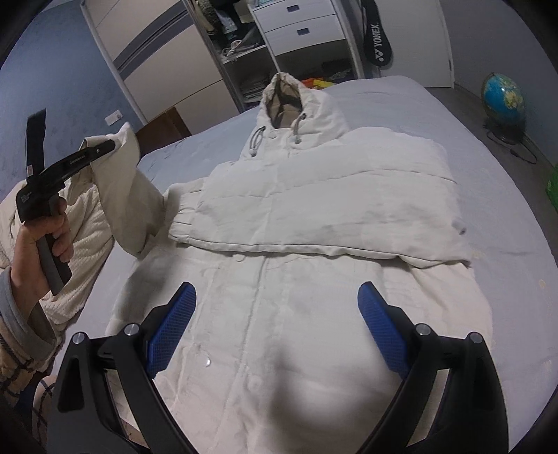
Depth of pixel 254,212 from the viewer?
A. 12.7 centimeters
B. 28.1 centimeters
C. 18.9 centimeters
B
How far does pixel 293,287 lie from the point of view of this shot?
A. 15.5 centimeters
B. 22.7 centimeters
B
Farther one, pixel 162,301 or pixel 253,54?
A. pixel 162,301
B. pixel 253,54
B
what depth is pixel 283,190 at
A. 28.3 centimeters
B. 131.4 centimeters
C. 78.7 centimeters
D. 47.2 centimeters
A
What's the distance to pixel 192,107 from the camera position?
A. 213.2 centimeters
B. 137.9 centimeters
B
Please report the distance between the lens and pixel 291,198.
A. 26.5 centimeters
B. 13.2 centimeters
A
